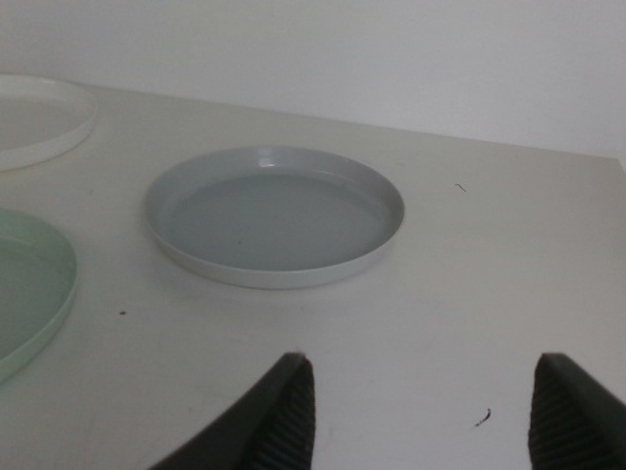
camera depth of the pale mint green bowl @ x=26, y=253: 37.5 centimetres
